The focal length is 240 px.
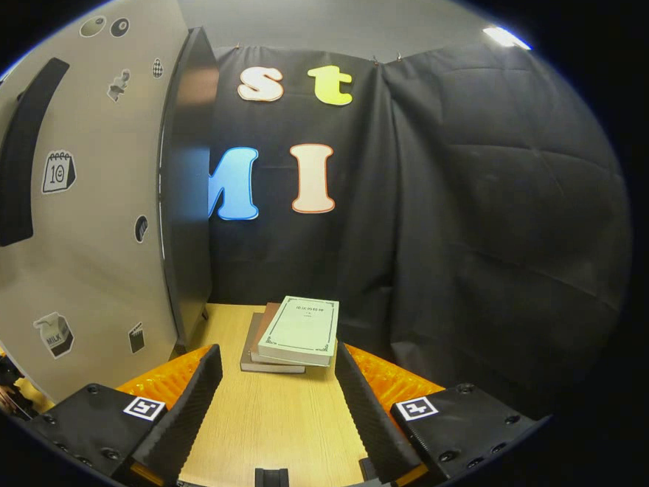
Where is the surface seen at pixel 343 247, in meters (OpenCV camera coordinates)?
(0.071, 0.017, 0.871)

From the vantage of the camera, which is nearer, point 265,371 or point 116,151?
point 116,151

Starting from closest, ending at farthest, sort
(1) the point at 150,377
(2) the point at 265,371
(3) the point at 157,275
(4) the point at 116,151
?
(1) the point at 150,377 < (4) the point at 116,151 < (3) the point at 157,275 < (2) the point at 265,371

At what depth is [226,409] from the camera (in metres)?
0.351

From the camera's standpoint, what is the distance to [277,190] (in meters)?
0.793

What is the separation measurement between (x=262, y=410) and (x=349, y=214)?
0.742m

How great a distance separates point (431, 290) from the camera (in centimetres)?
71.7

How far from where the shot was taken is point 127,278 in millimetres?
221

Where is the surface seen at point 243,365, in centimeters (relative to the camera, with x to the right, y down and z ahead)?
(-18.6, 34.1, 47.6)

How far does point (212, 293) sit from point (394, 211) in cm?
75.5

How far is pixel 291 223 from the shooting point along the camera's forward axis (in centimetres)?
82.1

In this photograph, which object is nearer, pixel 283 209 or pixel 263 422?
pixel 263 422

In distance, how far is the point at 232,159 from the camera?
2.405 feet

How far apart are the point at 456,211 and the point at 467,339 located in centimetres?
44.8

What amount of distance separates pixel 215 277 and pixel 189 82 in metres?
0.726

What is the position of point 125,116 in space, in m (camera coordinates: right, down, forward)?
(-0.232, -0.187, 0.169)

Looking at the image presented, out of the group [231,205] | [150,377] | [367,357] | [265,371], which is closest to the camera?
[150,377]

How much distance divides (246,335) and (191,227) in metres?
0.404

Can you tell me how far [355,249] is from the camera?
0.867 metres

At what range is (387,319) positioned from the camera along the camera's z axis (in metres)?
0.856

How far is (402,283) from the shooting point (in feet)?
2.576

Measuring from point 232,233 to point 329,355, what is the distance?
1.866 feet

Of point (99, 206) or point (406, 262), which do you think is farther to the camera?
point (406, 262)
